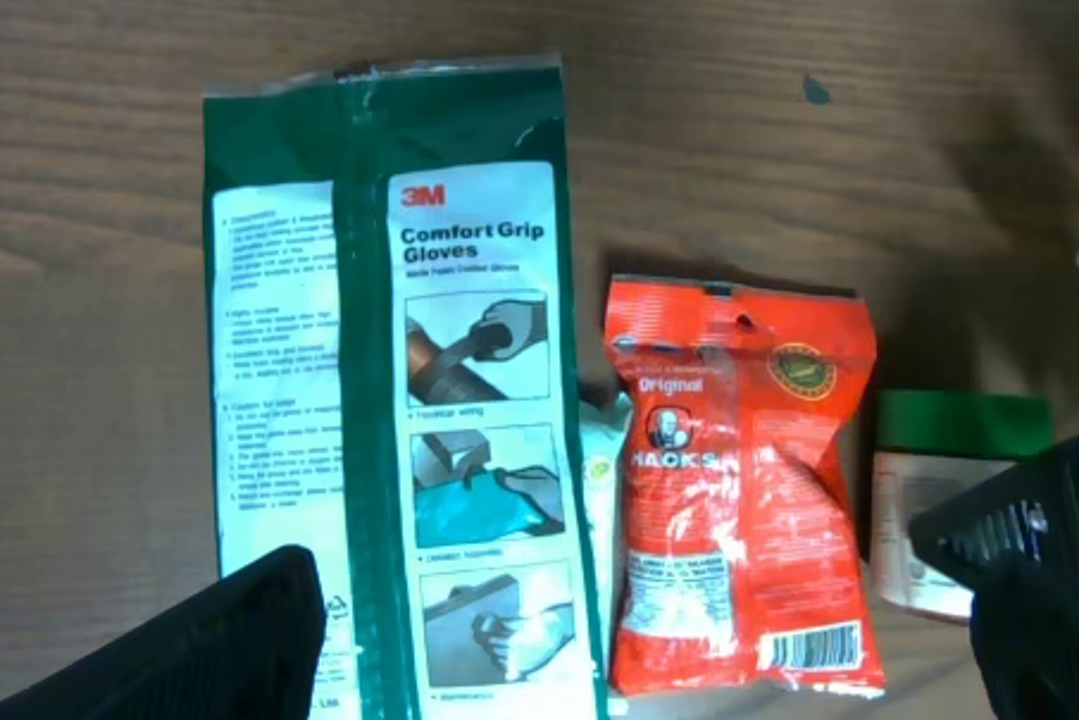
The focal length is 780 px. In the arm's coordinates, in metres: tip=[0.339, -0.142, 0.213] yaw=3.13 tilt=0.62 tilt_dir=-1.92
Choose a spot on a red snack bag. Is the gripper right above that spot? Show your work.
Red snack bag: pixel (741, 361)
Spot straight below the gripper: (525, 477)
Error right in the picture ≈ 0.084 m
Error up in the picture ≈ 0.042 m
Picture right, in the arm's axes = (cos(yaw), sin(yaw)) = (cos(3.13), sin(3.13)) = (-1.000, 0.012)
Picture up, in the arm's axes = (-sin(yaw), cos(yaw)) = (-0.012, -1.000)
Move = error right * picture right + error up * picture up = 0.084 * (-1.000, 0.012) + 0.042 * (-0.012, -1.000) = (-0.085, -0.041) m
Goal = tip + move = (0.339, -0.142) + (-0.085, -0.041) = (0.254, -0.183) m
Length of the move = sqrt((-0.085)^2 + (-0.041)^2) = 0.094 m
Lined up (within 0.02 m)? 0.094 >= 0.02, so no
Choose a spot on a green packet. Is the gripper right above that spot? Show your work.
Green packet: pixel (387, 194)
Spot straight below the gripper: (525, 477)
Error right in the picture ≈ -0.052 m
Error up in the picture ≈ 0.100 m
Picture right, in the arm's axes = (cos(yaw), sin(yaw)) = (cos(3.13), sin(3.13)) = (-1.000, 0.012)
Picture up, in the arm's axes = (-sin(yaw), cos(yaw)) = (-0.012, -1.000)
Move = error right * picture right + error up * picture up = -0.052 * (-1.000, 0.012) + 0.100 * (-0.012, -1.000) = (0.051, -0.101) m
Goal = tip + move = (0.339, -0.142) + (0.051, -0.101) = (0.390, -0.243) m
Length of the move = sqrt(0.051^2 + (-0.101)^2) = 0.113 m
Lined up (within 0.02 m)? 0.113 >= 0.02, so no
